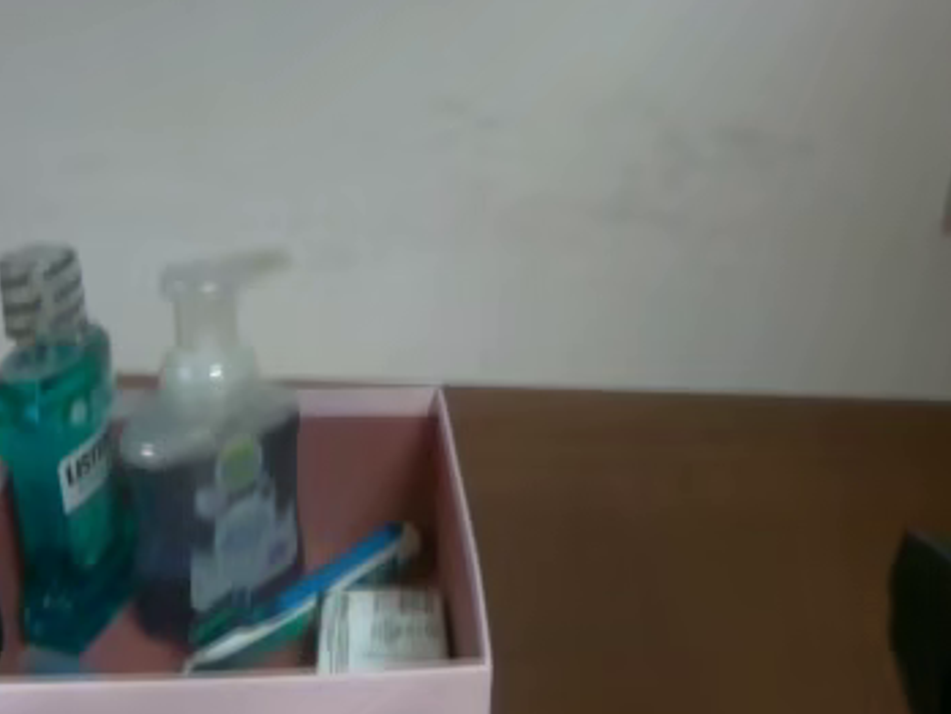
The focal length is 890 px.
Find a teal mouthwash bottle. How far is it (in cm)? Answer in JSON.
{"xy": [55, 369], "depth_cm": 35.6}
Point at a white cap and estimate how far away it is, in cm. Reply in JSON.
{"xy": [36, 268], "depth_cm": 35.1}
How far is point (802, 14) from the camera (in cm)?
56.5
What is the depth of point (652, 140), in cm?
60.0
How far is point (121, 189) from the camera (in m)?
0.63
